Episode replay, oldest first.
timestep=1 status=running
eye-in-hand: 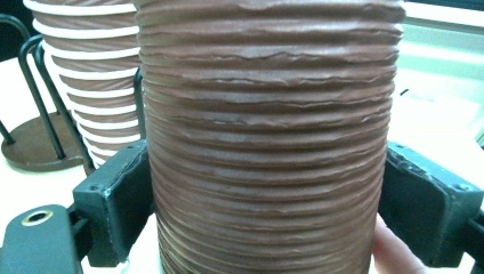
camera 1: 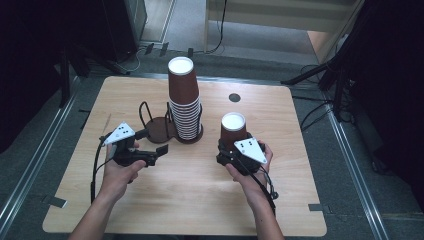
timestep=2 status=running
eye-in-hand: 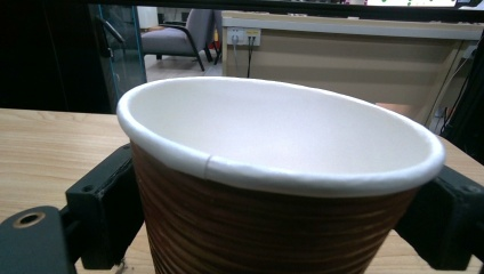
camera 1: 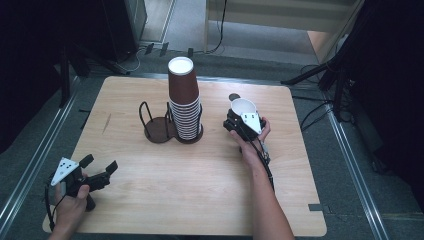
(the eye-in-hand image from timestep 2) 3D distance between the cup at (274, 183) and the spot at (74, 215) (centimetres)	6
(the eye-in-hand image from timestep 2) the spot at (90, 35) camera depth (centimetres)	114
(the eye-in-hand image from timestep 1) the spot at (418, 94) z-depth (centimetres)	139
